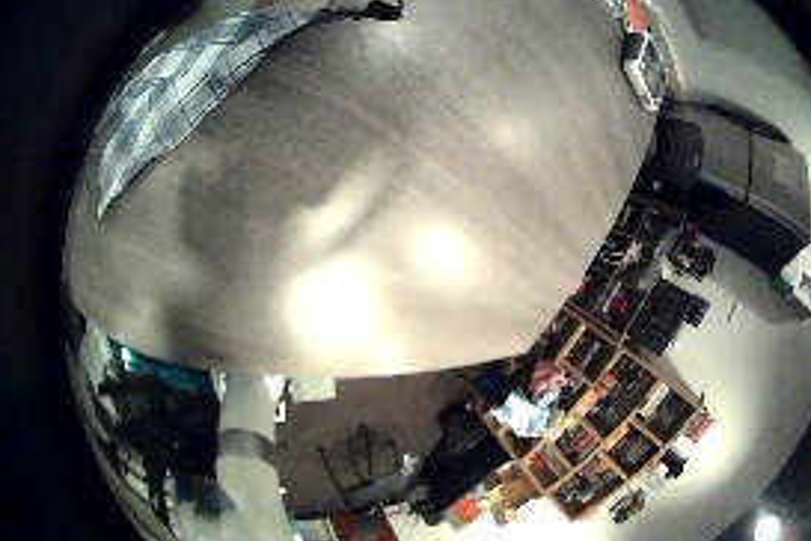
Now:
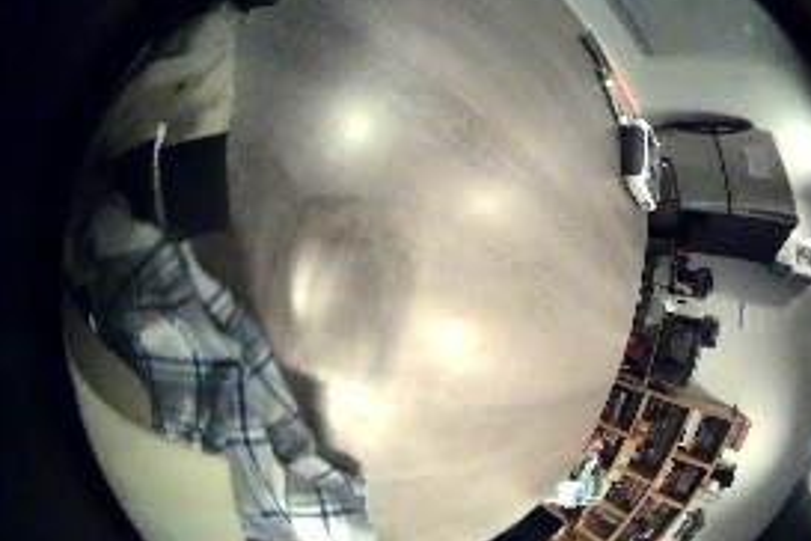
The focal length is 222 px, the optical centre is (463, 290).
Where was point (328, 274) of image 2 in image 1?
out of view
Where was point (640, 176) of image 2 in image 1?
[636, 61]
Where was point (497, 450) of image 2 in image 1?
[452, 170]
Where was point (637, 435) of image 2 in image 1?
[600, 388]
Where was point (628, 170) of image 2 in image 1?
[625, 57]
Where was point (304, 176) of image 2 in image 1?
out of view
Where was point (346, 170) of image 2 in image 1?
out of view
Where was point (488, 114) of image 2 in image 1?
out of view
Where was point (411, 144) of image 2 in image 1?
out of view
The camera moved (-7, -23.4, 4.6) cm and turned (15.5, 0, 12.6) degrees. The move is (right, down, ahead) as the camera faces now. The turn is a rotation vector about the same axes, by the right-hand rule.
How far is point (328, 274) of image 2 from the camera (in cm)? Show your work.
Match in image 1: out of view, so can't triangulate
Estimated depth: about 9.9 cm
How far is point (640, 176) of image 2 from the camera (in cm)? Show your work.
Match in image 1: (636, 61)
Lens distortion: too large to triangulate
Estimated depth: about 29.1 cm
